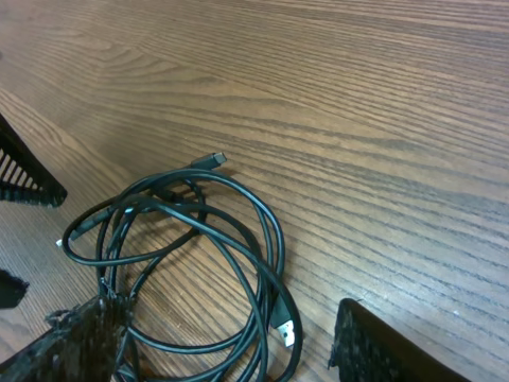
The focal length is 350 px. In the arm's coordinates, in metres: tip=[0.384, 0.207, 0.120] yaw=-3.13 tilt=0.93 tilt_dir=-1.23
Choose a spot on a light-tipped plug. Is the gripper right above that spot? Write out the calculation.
Light-tipped plug: pixel (284, 331)
Going straight down, the gripper lands at: (317, 333)
Error right in the image ~ -0.019 m
Error up in the image ~ 0.001 m
Image right, in the arm's axes = (cos(yaw), sin(yaw)) = (cos(-3.13), sin(-3.13)) = (-1.000, -0.012)
Image up, in the arm's axes = (-sin(yaw), cos(yaw)) = (0.012, -1.000)
Move = error right * image right + error up * image up = -0.019 * (-1.000, -0.012) + 0.001 * (0.012, -1.000) = (0.019, -0.001) m
Target = tip + move = (0.384, 0.207) + (0.019, -0.001) = (0.403, 0.206) m
Length of the move = sqrt(0.019**2 + (-0.001)**2) = 0.019 m
Lined up (within 0.02 m)? 0.019 < 0.02, so yes
